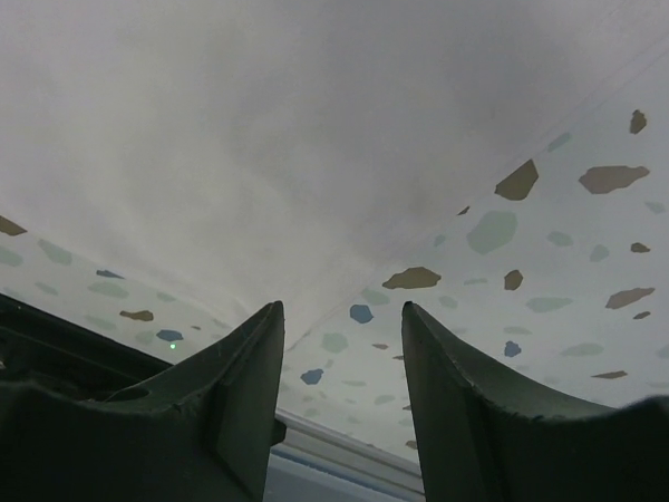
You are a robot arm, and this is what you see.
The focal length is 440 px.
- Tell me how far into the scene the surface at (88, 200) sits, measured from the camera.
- 18.7 centimetres
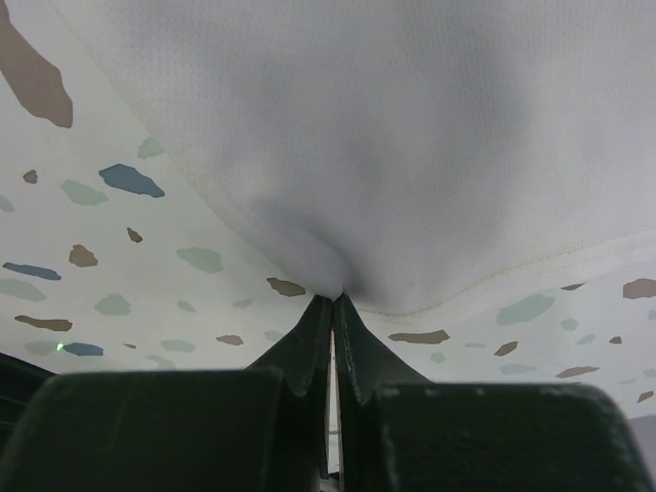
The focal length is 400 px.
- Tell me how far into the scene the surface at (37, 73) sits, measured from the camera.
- 8.5 centimetres
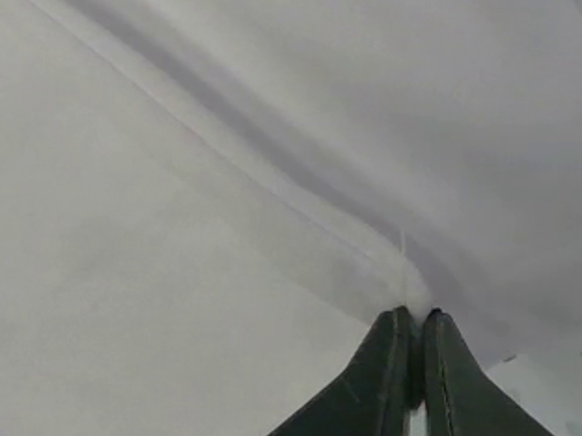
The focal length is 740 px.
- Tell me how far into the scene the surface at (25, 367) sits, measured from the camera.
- 21.4 centimetres
